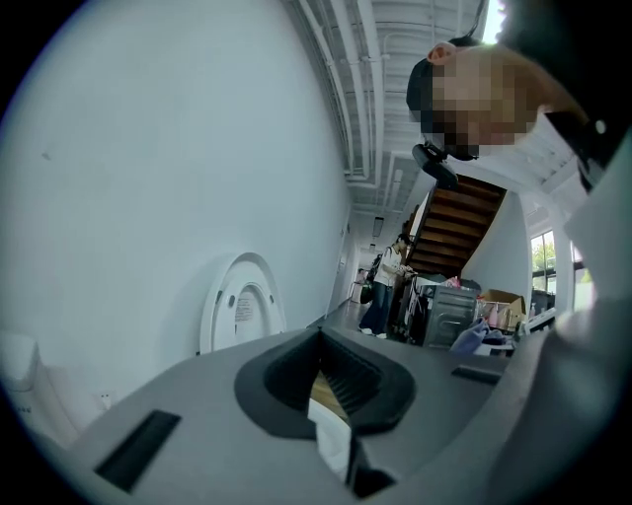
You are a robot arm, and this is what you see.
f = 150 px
How far is the spot at pixel [215, 205] from where the picture was taken? [metres] 0.46 m
Give a pixel on the raised toilet lid, and its distance along the optical axis in metres. [242, 301], 0.54 m
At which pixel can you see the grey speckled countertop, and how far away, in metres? I don't see any grey speckled countertop in this image.
